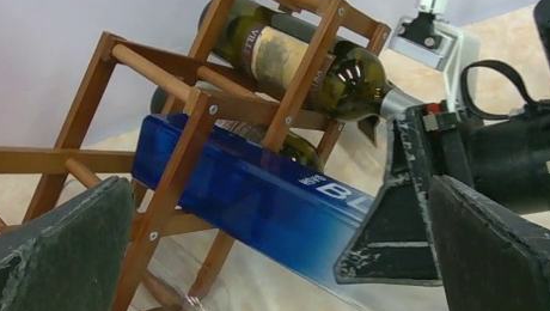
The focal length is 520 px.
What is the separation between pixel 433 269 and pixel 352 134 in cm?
35.9

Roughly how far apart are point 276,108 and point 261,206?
108 millimetres

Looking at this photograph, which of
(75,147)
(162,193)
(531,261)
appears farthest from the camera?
(75,147)

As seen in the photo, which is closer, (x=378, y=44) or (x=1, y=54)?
(x=378, y=44)

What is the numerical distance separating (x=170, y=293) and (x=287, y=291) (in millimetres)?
127

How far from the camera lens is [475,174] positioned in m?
0.293

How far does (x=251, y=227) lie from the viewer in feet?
1.266

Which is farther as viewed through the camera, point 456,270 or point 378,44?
point 378,44

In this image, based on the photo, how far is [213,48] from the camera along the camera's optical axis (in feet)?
1.801

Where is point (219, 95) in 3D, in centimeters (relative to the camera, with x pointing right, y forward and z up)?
(-4.1, 37.7, 4.4)

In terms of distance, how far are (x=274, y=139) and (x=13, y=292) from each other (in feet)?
1.220

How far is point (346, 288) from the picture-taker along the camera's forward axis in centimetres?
35.1

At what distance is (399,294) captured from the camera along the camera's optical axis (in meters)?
0.334

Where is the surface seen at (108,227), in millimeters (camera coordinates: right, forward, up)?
(-42, 131, -18)

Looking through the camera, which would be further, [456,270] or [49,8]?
[49,8]

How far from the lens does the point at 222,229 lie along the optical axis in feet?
1.316

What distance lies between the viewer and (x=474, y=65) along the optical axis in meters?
0.315

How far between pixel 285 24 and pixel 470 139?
25.5 centimetres

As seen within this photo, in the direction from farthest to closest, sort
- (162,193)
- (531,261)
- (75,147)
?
(75,147)
(162,193)
(531,261)

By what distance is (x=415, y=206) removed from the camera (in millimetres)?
301

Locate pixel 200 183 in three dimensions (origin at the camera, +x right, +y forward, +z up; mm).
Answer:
(-58, 404, -21)

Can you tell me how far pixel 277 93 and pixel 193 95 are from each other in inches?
6.19

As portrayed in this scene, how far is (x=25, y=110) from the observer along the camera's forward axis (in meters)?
0.637
